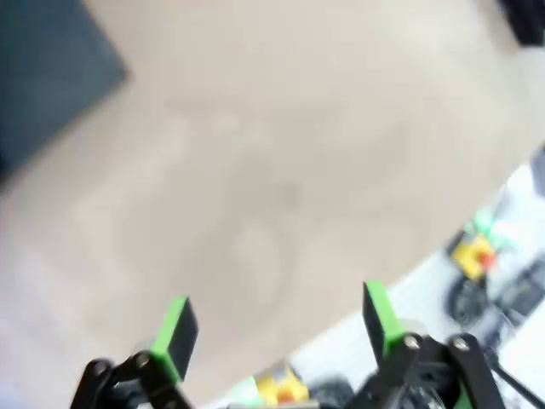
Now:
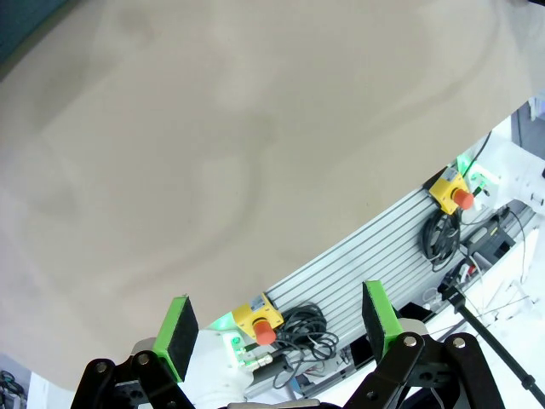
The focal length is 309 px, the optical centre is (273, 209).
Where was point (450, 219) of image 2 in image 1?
[477, 283]
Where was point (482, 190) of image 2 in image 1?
[506, 249]
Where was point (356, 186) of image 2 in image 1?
[367, 260]
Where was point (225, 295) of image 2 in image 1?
[243, 368]
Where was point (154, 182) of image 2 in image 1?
[173, 260]
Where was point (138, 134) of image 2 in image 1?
[158, 217]
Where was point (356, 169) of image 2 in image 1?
[365, 243]
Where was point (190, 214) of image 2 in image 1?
[207, 290]
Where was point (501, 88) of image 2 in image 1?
[507, 141]
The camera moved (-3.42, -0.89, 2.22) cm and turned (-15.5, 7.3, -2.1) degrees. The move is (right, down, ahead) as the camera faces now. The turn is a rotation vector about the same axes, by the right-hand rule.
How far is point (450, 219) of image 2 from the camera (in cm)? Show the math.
In image 1: (477, 283)
Lens distortion: too large to triangulate
Depth ≈ 68.1 cm
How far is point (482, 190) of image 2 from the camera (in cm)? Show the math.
In image 1: (506, 249)
Lens distortion: too large to triangulate
Depth ≈ 64.1 cm
